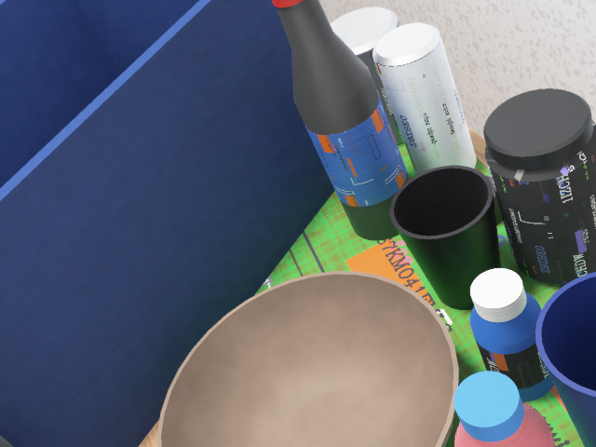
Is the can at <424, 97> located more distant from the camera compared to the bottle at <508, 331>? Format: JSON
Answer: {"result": true}
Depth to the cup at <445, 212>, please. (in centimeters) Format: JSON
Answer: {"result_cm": 56.1}
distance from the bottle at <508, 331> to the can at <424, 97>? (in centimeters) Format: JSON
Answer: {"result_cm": 21.5}
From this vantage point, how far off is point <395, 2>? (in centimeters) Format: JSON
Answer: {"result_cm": 163.3}
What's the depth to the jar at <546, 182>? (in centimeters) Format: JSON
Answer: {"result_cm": 47.1}
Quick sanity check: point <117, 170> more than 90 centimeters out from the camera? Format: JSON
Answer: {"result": false}
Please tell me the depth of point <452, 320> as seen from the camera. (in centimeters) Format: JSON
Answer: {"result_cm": 55.4}
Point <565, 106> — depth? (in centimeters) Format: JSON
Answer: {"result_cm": 48.0}
